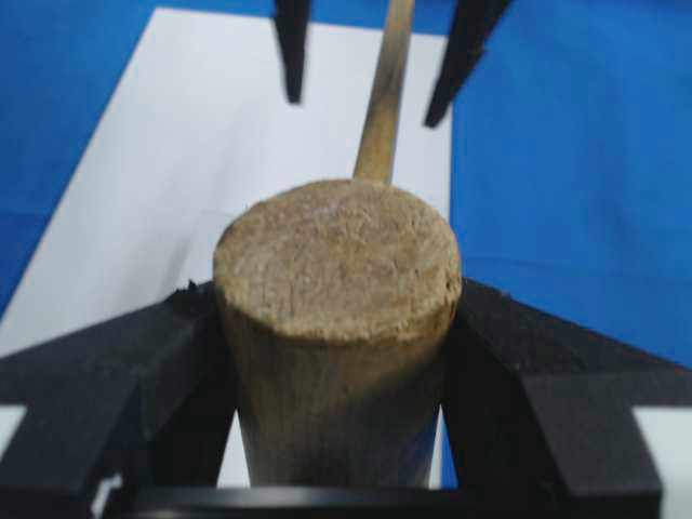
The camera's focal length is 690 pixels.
Say the depth of point (x=644, y=325).
37.0 cm.
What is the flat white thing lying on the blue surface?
It looks like a plain white board or sheet.
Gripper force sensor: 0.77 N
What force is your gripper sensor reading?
0.77 N
Kindly provide the distance between point (x=238, y=174) and the white board @ (x=195, y=140).
4.2 cm.
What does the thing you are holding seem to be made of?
Wood or cork, by the look of it.
camera to the white board @ (x=195, y=140) distance pls
43.7 cm.
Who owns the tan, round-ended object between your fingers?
I can't tell who owns it from this photo.
